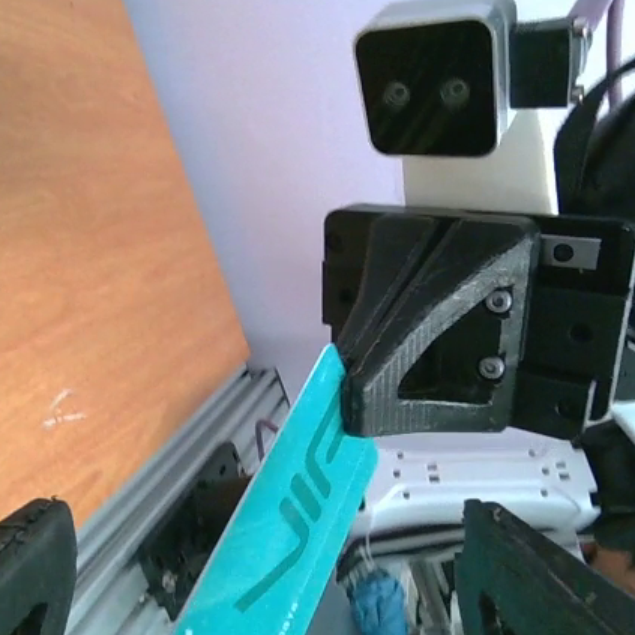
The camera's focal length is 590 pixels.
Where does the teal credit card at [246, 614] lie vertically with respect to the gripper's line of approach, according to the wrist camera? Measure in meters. Should be 0.027 metres down.
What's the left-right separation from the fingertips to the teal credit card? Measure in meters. 0.003 metres to the left to line up with the teal credit card.
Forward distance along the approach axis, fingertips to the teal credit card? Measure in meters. That'd be 0.006 metres.
